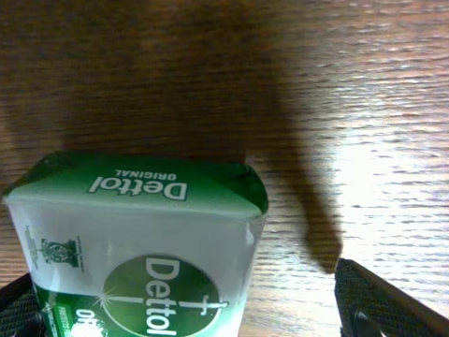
The green soap packet is to the right of the end effector, true? True or false? Answer: false
At what distance from the camera does the green soap packet appear? (in cm) Answer: 6.3 centimetres
